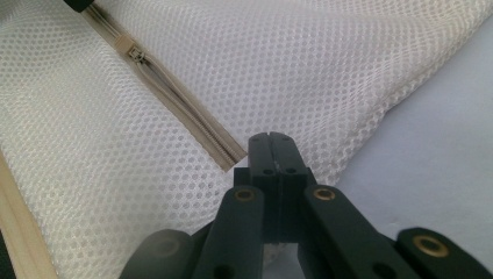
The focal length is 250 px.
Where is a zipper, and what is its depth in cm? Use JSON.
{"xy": [209, 133], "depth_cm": 10.9}
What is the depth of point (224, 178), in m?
0.10
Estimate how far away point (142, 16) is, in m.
0.17
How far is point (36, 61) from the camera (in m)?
0.16
